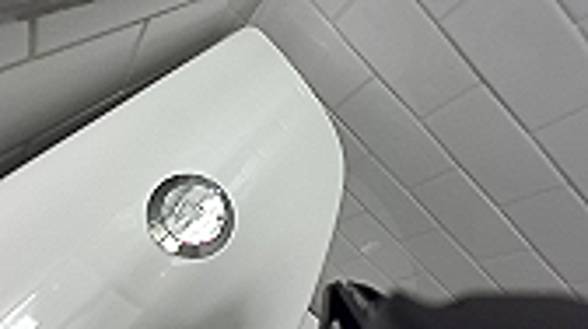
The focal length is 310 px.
Edge to edge, how wide is the small round flush button in inches?
2.2

How far away does the toilet sit from the point where this was shot in inches?
8.0

